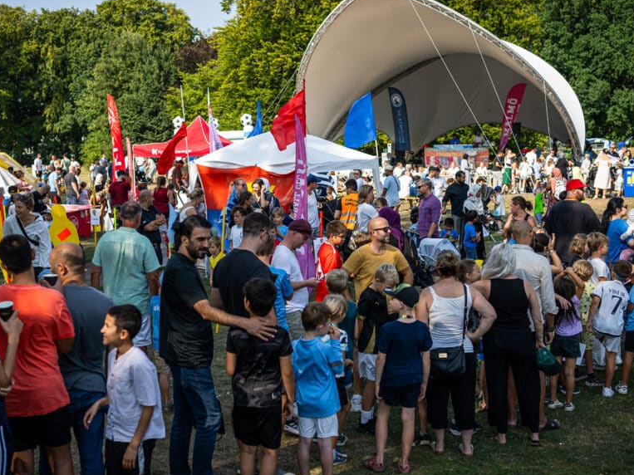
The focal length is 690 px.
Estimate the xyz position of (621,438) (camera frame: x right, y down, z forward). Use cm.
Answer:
(251, 166, 585)

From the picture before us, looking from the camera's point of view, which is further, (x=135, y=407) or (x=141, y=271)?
(x=141, y=271)

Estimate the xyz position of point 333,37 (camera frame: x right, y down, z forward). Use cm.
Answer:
(52, -626, 2152)

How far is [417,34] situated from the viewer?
861 inches

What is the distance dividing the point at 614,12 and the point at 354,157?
4209cm

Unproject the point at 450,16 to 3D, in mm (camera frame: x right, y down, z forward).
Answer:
(3408, -5653, 17659)

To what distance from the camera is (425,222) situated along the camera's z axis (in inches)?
472

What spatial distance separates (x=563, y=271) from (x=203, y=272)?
736 centimetres

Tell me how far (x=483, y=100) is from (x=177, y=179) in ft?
44.7

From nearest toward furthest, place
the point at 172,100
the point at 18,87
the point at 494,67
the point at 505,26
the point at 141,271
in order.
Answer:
the point at 141,271, the point at 494,67, the point at 505,26, the point at 172,100, the point at 18,87

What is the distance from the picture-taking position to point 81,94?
166 feet

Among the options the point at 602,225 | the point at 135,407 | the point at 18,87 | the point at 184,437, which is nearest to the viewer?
the point at 135,407

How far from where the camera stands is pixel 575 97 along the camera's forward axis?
1949cm

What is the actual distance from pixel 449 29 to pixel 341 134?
756cm

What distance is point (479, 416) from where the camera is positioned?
20.9 feet

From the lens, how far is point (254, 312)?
163 inches

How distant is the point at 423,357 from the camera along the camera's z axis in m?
5.12

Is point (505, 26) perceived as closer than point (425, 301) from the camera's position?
No

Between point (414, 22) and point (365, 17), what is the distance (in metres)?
1.47

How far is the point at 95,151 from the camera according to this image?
47.0 m

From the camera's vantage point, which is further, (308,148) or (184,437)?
(308,148)

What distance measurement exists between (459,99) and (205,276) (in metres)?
18.1

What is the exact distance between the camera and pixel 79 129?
53.1 metres
